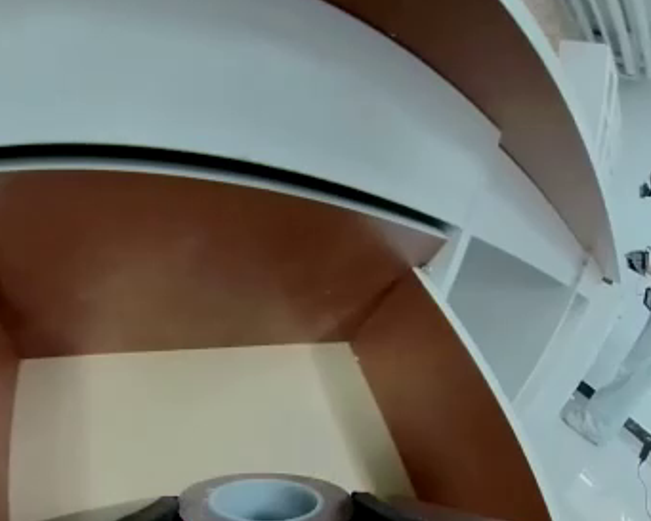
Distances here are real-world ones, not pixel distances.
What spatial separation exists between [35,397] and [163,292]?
4.20 inches

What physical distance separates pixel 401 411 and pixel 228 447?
0.139 m

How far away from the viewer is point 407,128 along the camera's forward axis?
0.510 feet

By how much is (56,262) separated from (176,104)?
0.087 metres

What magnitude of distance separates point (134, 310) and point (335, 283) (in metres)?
0.130

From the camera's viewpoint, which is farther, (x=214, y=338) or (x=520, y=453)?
(x=214, y=338)

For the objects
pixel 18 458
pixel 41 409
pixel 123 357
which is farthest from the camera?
pixel 123 357

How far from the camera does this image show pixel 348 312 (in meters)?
0.235

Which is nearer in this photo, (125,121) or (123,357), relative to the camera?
(125,121)

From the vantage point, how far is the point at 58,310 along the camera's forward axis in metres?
0.114

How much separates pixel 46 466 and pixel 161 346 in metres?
0.105

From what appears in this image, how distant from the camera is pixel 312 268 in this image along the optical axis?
0.182 m

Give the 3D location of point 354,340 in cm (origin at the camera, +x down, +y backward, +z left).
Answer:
(7.3, -26.5, -2.8)

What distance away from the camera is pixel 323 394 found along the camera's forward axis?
0.210 metres

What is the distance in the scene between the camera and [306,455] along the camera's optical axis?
163 millimetres

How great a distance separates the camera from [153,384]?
0.151 m

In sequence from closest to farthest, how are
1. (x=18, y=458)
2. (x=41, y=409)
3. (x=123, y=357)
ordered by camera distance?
(x=18, y=458) < (x=41, y=409) < (x=123, y=357)

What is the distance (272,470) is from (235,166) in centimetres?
17.3

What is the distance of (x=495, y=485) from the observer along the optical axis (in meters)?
0.137

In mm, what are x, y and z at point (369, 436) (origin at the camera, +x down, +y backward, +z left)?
(134, -199, -39)

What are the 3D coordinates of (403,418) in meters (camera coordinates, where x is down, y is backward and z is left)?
(0.120, -0.204, -0.067)

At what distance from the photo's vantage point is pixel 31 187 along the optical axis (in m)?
0.078

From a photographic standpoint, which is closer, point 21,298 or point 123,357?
point 21,298
